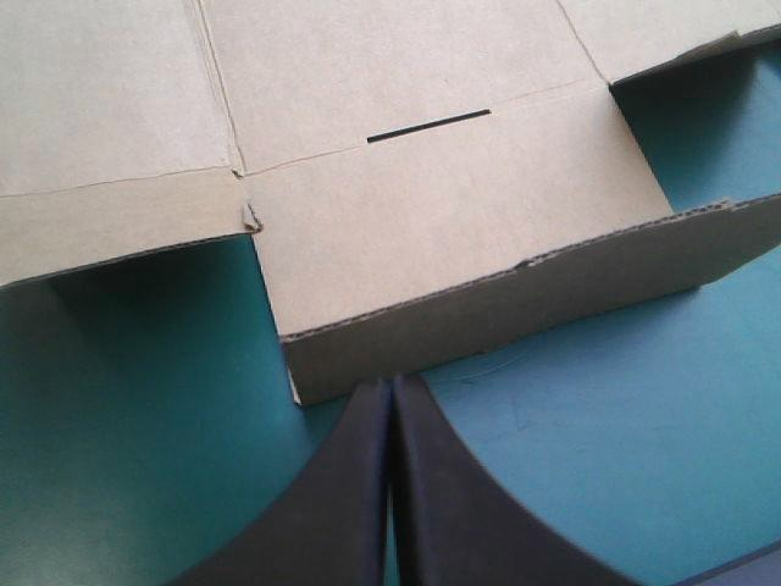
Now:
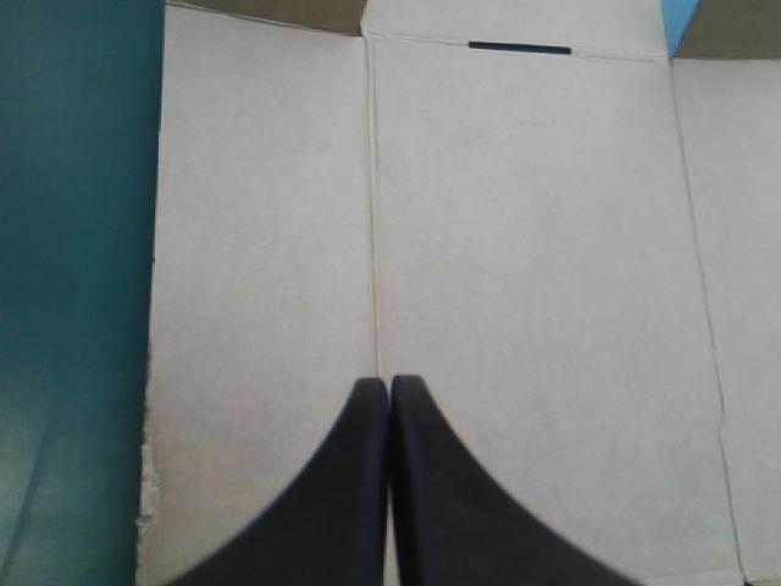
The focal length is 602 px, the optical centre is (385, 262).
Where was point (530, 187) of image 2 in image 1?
out of view
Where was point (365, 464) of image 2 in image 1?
on the gripper
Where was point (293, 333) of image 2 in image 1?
out of view
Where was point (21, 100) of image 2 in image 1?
out of view
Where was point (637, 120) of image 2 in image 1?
out of view
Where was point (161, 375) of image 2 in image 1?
out of view
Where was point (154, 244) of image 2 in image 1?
out of view
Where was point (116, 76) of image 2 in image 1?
out of view
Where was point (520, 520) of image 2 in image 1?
on the gripper
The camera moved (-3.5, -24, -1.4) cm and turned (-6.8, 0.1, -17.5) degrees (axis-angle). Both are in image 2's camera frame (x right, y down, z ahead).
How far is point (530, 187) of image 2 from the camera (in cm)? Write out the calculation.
In image 1: out of view, so can't triangulate
Depth ≈ 33.0 cm
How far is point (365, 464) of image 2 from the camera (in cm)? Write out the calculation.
In image 1: it moves with the camera, so can't triangulate
Depth ≈ 8.4 cm
